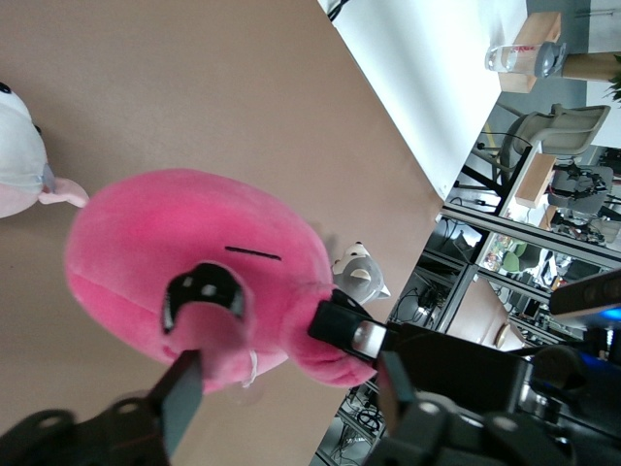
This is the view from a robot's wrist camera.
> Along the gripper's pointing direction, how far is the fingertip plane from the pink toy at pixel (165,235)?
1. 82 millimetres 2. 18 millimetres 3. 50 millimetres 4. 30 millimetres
3. 50 millimetres
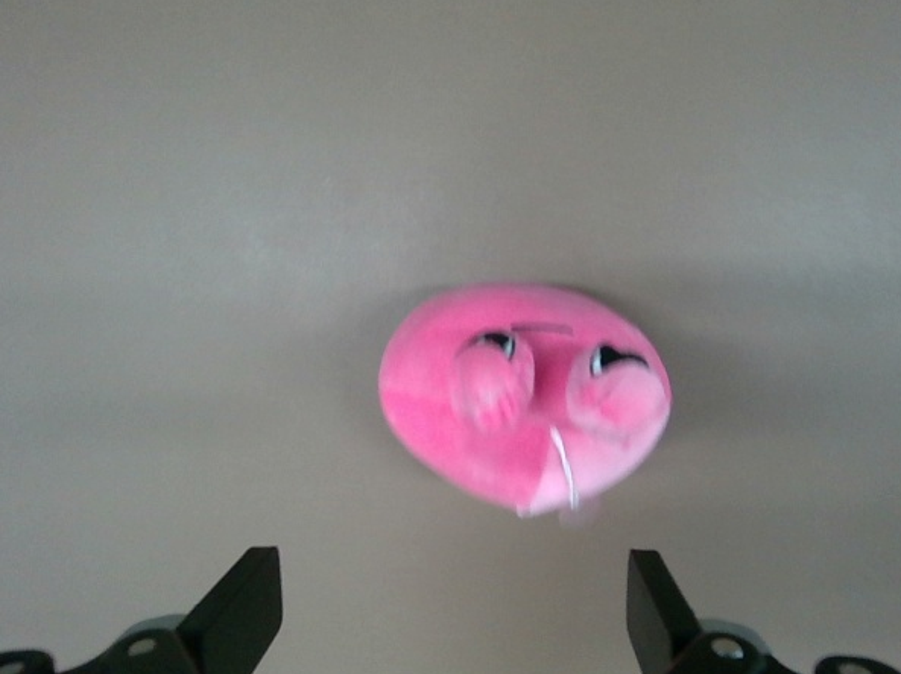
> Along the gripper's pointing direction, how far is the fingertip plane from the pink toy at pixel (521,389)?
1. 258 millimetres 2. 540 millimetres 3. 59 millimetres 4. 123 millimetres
4. 123 millimetres
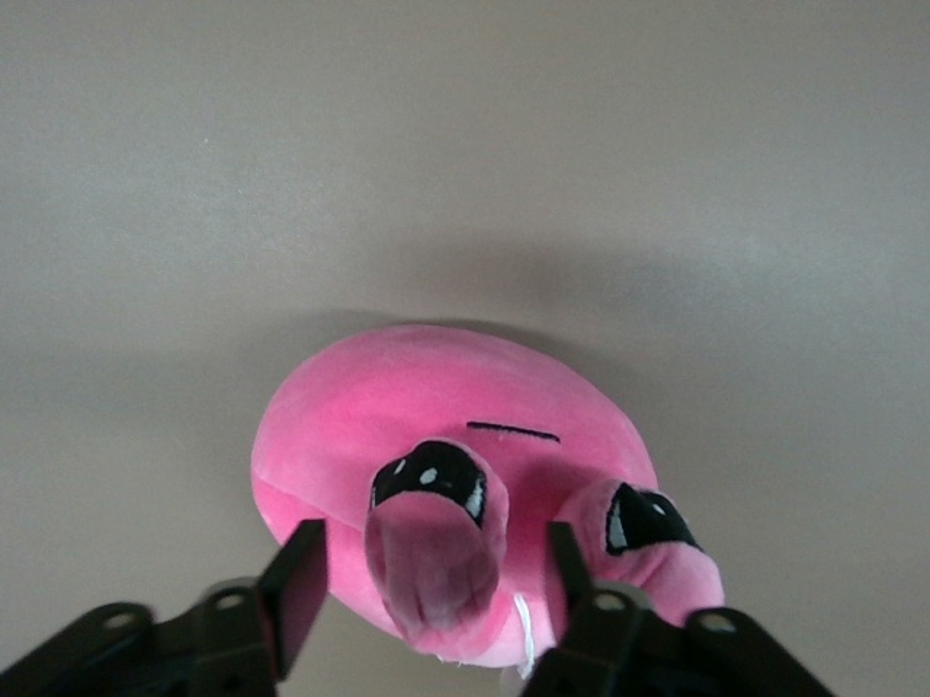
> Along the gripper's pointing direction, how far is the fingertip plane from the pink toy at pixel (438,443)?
13 millimetres.
